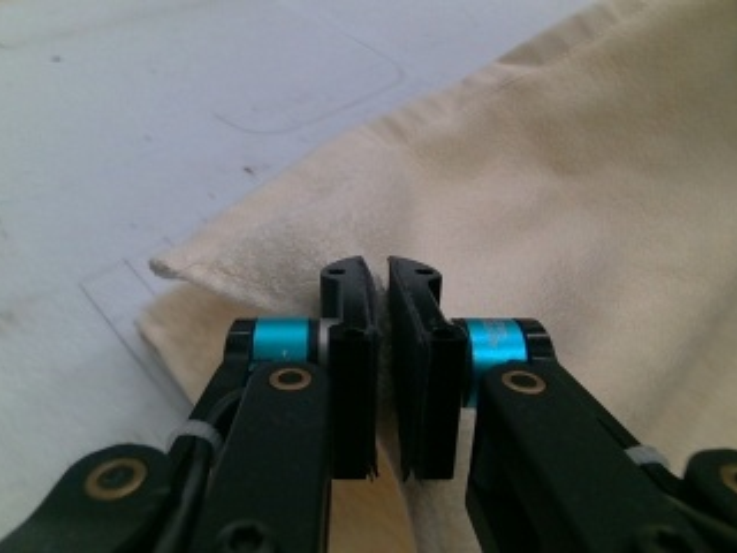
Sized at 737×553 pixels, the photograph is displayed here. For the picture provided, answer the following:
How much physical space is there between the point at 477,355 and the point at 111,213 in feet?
0.622

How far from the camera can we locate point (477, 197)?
211mm

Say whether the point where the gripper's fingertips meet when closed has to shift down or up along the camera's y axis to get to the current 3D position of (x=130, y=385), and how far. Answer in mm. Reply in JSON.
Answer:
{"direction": "down", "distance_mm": 30}

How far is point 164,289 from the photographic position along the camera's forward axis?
0.190m

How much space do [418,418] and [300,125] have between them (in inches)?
9.25

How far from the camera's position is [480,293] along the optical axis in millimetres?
186

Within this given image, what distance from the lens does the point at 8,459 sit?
0.458 feet

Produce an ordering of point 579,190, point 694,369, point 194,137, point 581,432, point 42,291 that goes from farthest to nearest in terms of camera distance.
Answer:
point 194,137
point 579,190
point 694,369
point 42,291
point 581,432

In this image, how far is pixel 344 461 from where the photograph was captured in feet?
0.268

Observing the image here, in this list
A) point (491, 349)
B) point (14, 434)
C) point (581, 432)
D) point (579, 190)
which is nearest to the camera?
point (581, 432)

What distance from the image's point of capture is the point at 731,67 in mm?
246

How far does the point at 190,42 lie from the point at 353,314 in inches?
12.51

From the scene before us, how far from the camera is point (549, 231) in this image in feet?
0.706

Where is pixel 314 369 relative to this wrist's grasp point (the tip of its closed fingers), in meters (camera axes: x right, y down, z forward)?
(-0.008, 0.006, -0.042)

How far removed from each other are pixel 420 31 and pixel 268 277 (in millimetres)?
347

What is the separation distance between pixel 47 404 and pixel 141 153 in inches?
5.45

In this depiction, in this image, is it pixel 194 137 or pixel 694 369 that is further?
pixel 194 137

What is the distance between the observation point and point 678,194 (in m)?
0.244

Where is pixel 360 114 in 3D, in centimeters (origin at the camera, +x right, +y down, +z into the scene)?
(-0.5, -9.9, 30.5)

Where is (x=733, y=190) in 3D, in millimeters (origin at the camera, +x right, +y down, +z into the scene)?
(174, -41, 252)

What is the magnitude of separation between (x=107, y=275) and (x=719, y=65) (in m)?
0.288

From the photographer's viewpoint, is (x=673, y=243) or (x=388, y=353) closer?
(x=388, y=353)

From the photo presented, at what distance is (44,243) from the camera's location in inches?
7.67

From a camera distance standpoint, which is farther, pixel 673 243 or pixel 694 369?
pixel 673 243

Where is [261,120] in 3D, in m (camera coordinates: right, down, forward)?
(-0.061, -0.089, 0.281)

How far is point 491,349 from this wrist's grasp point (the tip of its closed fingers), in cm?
3.6

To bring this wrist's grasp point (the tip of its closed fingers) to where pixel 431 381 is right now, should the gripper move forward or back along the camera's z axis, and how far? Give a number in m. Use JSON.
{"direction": "back", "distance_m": 0.033}
